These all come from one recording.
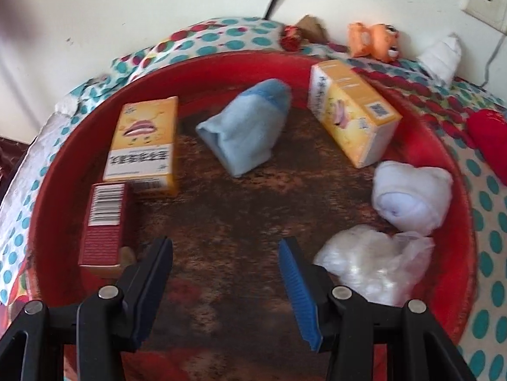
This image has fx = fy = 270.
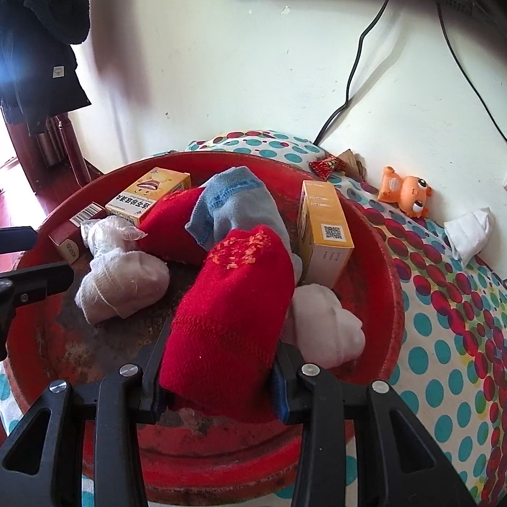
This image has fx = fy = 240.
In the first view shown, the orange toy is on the right.
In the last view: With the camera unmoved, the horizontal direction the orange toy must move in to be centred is left.
